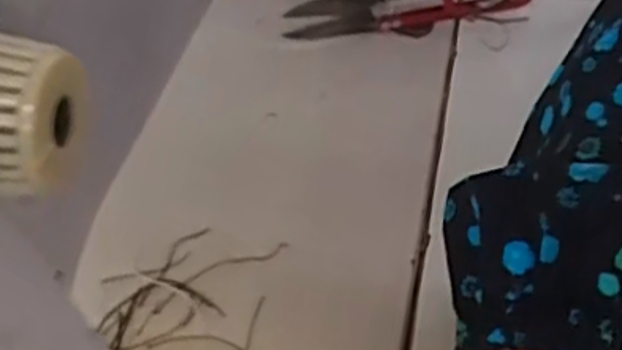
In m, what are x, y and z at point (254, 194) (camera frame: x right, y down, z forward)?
(-0.021, 0.007, 0.345)

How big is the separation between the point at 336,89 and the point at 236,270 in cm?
9.4

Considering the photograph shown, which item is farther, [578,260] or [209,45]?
[209,45]

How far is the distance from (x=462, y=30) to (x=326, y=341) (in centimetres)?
15.0

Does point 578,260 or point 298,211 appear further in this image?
point 298,211

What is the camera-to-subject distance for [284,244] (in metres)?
0.332

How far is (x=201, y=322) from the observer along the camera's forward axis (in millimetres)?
316

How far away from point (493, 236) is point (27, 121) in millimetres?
199

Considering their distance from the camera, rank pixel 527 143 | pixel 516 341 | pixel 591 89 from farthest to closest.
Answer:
pixel 527 143 > pixel 591 89 > pixel 516 341

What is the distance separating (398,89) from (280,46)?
51mm

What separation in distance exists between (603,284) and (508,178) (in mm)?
42

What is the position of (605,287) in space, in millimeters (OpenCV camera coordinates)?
(77, 29, 240)

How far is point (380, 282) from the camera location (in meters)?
0.329

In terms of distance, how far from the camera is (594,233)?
0.797 feet

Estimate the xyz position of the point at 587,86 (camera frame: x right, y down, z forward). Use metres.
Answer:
(0.090, -0.029, 0.297)

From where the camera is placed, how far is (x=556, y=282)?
0.243m

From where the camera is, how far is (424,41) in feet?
1.305

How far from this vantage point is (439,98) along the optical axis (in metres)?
0.376

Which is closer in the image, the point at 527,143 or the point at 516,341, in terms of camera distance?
the point at 516,341

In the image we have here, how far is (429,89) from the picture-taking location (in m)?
0.381

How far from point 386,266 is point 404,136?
0.191ft

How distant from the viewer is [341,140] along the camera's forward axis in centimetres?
36.4

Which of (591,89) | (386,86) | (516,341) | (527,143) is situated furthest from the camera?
(386,86)
